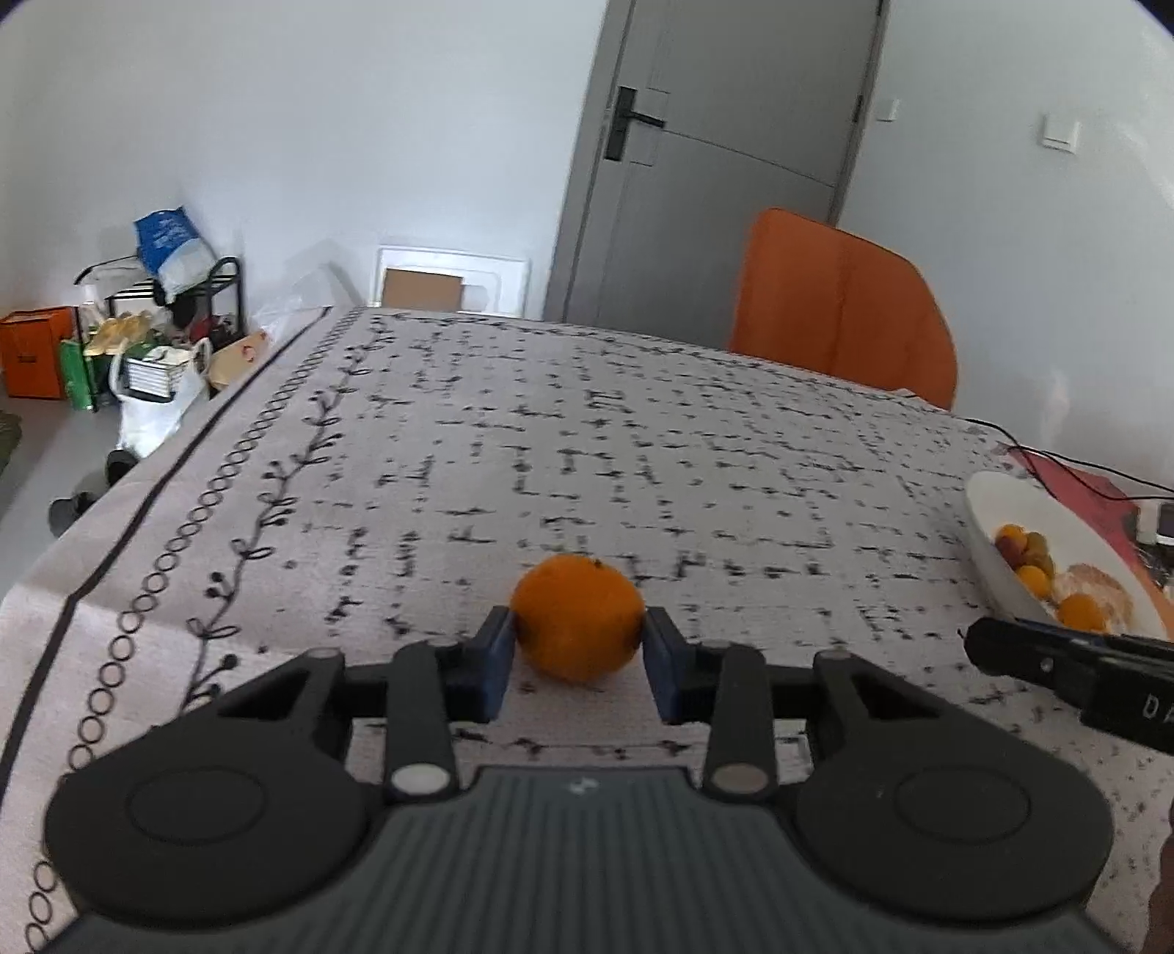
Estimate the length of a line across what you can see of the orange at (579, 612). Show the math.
Physical span ≈ 3.7 cm
Edge pixels: (548, 674), (604, 564)
Span in the image = √((604 − 548)² + (674 − 564)²) = 123 px
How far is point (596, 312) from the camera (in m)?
1.68
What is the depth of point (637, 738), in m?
0.16
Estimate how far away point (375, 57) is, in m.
1.12
